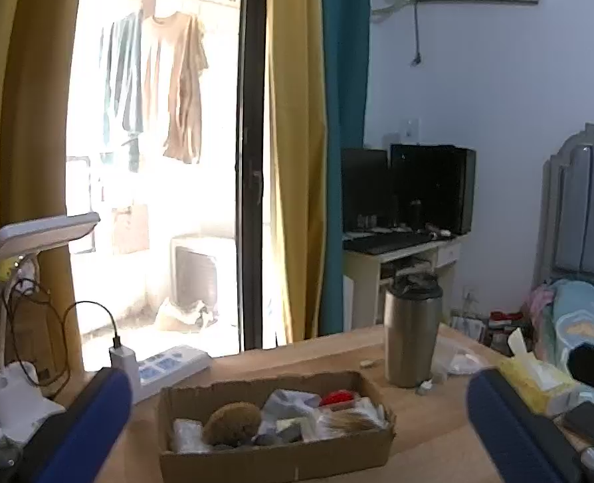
- So how far away from us is the spot at pixel (265, 420) in this picture, in cm? Roughly is fine.
- 49 cm
- What distance is the spot at pixel (508, 99) from the camera at, in cm? Roughly is fine.
- 199 cm
- Find the distance between the brown round sponge at (232, 423) and the camera. [cm] Roughly is fine.
- 42 cm
- Tell me how far it is between the spot at pixel (191, 290) and the white desk lamp at (42, 236). [cm] Roughly is fine.
- 190 cm
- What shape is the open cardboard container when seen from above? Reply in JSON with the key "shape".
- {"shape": "rectangular"}
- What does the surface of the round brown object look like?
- It looks rough and fuzzy.
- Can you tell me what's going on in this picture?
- A wooden table holding a box of odds and ends, a metal tumbler, a power strip and tissues stands in a bright room with a glass door, curtains and a computer desk behind it.
